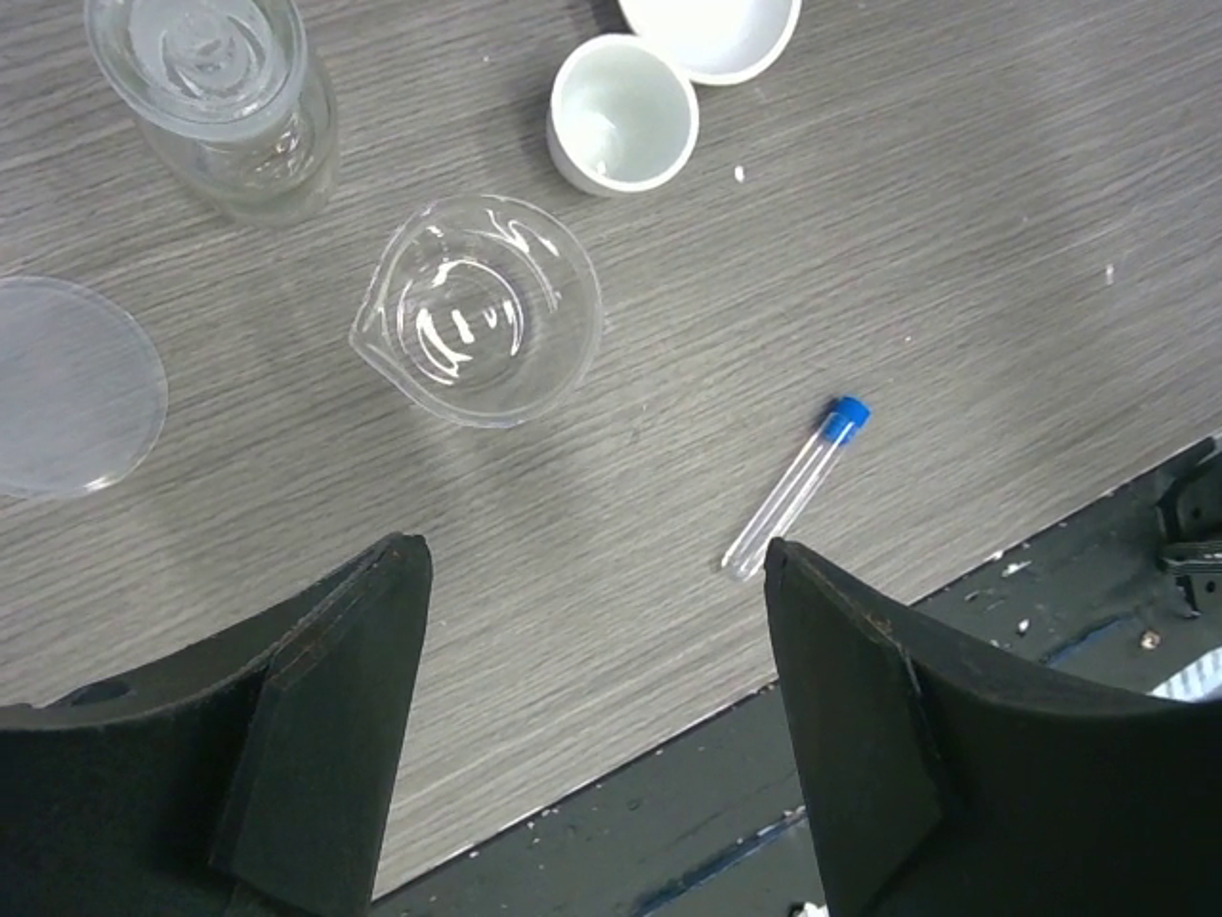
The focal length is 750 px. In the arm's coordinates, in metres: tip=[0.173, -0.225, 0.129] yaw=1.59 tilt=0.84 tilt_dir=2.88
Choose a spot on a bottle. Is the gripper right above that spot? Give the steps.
Bottle: at (222, 85)
Where the gripper would land: (497, 489)
Gap right in the picture ≈ -0.069 m
Gap up in the picture ≈ 0.093 m
Picture right, in the arm's axes = (cos(yaw), sin(yaw)) = (cos(1.59), sin(1.59)) = (-0.019, 1.000)
Picture up, in the arm's axes = (-sin(yaw), cos(yaw)) = (-1.000, -0.019)
Move = gap right · picture right + gap up · picture up = -0.069 · (-0.019, 1.000) + 0.093 · (-1.000, -0.019) = (-0.092, -0.071) m
Target = tip + move = (0.173, -0.225) + (-0.092, -0.071) = (0.081, -0.296) m
Distance to move = √((-0.092)² + (-0.071)²) = 0.116 m
Lined up (within 0.02 m)? 0.116 ≥ 0.02, so no
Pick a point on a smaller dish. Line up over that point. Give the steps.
Smaller dish: at (482, 310)
Where the gripper would land: (497, 489)
Gap right in the picture ≈ -0.006 m
Gap up in the picture ≈ 0.061 m
Picture right, in the arm's axes = (cos(yaw), sin(yaw)) = (cos(1.59), sin(1.59)) = (-0.019, 1.000)
Picture up, in the arm's axes = (-sin(yaw), cos(yaw)) = (-1.000, -0.019)
Move = gap right · picture right + gap up · picture up = -0.006 · (-0.019, 1.000) + 0.061 · (-1.000, -0.019) = (-0.061, -0.007) m
Target = tip + move = (0.173, -0.225) + (-0.061, -0.007) = (0.112, -0.232) m
Distance to move = √((-0.061)² + (-0.007)²) = 0.061 m
Lined up already (within 0.02 m)? 0.061 ≥ 0.02, so no
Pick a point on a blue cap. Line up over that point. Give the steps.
Blue cap: at (850, 411)
Where the gripper would land: (497, 489)
Gap right in the picture ≈ 0.133 m
Gap up in the picture ≈ 0.027 m
Picture right, in the arm's axes = (cos(yaw), sin(yaw)) = (cos(1.59), sin(1.59)) = (-0.019, 1.000)
Picture up, in the arm's axes = (-sin(yaw), cos(yaw)) = (-1.000, -0.019)
Move = gap right · picture right + gap up · picture up = 0.133 · (-0.019, 1.000) + 0.027 · (-1.000, -0.019) = (-0.030, 0.132) m
Target = tip + move = (0.173, -0.225) + (-0.030, 0.132) = (0.143, -0.093) m
Distance to move = √((-0.030)² + 0.132²) = 0.135 m
Lined up already (within 0.02 m)? 0.135 ≥ 0.02, so no
